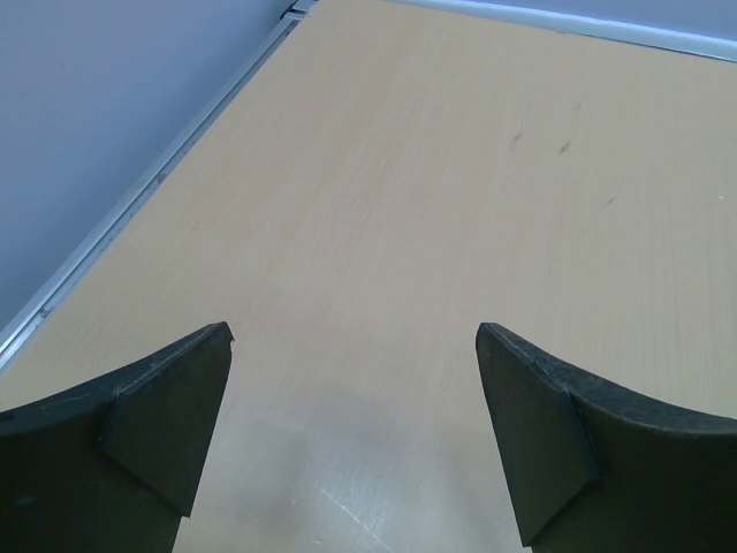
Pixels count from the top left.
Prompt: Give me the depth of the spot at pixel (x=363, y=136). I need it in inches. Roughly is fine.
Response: Around 13in.

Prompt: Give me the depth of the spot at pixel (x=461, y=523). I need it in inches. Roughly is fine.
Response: Around 8in.

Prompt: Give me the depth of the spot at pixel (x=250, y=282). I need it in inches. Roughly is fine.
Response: Around 10in.

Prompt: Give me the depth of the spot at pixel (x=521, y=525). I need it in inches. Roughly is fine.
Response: Around 4in.

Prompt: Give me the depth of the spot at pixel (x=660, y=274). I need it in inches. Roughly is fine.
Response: Around 10in.

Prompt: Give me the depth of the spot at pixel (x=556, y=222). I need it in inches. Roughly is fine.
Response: Around 11in.

